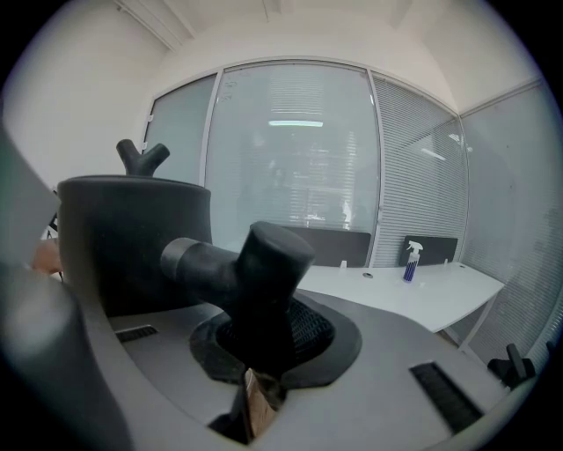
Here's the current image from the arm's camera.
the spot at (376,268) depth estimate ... 0.81 m.
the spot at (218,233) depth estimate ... 0.95 m.
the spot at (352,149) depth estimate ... 0.75 m.
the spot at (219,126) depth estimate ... 0.83 m.
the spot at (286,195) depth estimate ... 0.85 m.
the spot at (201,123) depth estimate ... 0.84 m.
